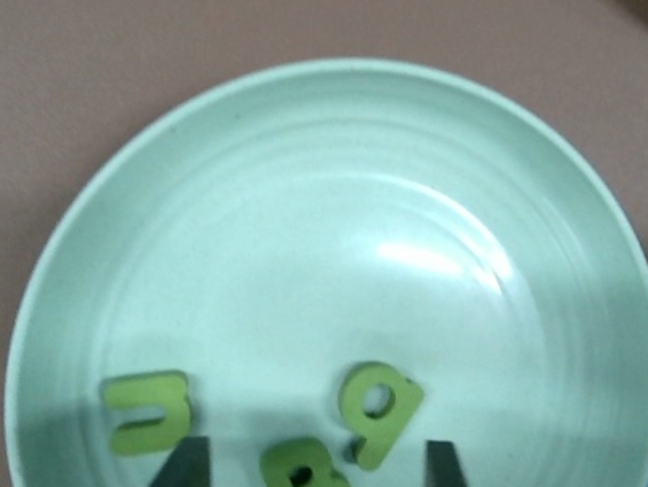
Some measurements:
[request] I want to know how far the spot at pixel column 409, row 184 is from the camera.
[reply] 8.0in
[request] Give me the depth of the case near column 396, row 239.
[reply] No case in this image
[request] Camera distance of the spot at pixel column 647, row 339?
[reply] 7.9in
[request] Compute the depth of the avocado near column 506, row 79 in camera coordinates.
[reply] Not found
